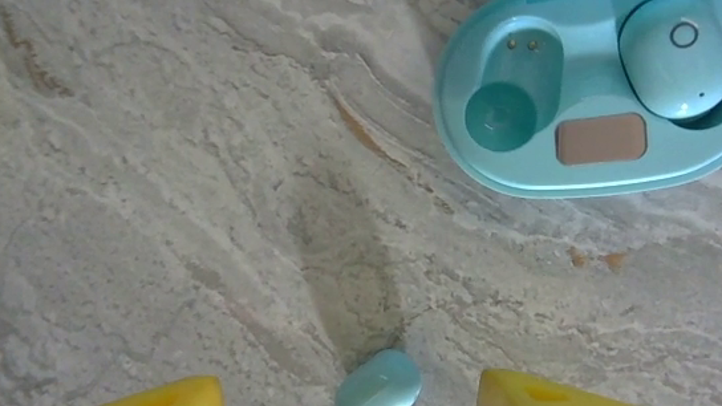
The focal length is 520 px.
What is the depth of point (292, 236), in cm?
13.1
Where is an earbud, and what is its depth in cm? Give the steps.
Position in the image: (676, 55)
Opposite edges: (650, 1), (702, 113)
Span in pixels = sqrt((702 - 650)**2 + (113 - 1)**2) = 123 px
Actual span ~ 2.1 cm
Distance = focal length * actual span / span in pixels = 520 * 2.1 / 123 = 8.9 cm
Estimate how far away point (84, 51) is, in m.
0.141
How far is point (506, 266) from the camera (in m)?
0.119
